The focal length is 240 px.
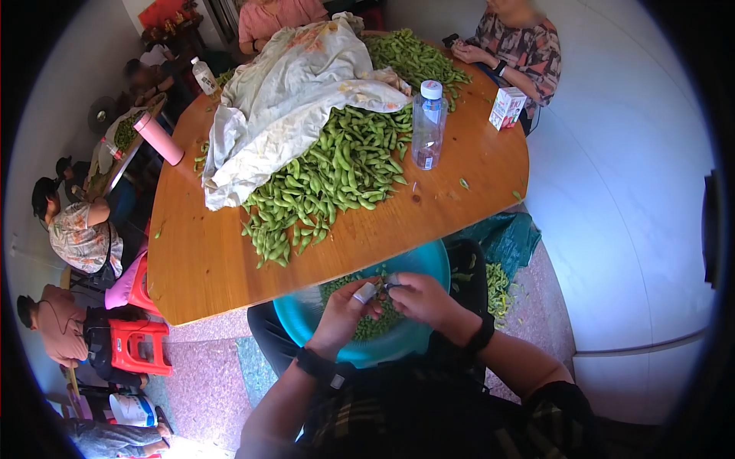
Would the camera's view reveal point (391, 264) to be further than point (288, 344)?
Yes

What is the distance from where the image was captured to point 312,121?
394mm

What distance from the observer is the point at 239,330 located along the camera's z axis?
3.587 ft

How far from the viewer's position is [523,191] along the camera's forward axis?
40.9cm

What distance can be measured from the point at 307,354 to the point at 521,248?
120.4 centimetres

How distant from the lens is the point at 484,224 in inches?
44.57

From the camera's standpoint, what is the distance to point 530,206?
3.989ft

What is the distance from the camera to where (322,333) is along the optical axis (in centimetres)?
33.6

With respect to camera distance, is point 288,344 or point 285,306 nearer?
point 288,344

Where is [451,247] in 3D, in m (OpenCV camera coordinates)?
(0.218, 0.045, 0.553)

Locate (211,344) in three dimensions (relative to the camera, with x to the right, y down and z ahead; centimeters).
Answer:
(-91.5, 69.7, 107.7)

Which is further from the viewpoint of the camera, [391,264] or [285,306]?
[391,264]

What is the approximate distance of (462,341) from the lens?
0.295 m

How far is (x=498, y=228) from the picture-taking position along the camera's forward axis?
107.4cm

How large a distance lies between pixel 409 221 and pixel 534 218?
1285mm

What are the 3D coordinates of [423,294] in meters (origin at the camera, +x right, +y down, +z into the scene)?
(0.088, 0.095, 0.329)

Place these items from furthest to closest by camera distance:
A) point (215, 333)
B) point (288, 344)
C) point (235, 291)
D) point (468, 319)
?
point (215, 333), point (288, 344), point (235, 291), point (468, 319)

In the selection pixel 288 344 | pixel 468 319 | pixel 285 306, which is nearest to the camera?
pixel 468 319

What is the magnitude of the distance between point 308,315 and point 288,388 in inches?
11.00

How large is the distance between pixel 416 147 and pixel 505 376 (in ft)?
1.385

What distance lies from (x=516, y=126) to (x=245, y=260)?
0.732m

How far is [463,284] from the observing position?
20.00 inches

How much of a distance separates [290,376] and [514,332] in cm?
119.3
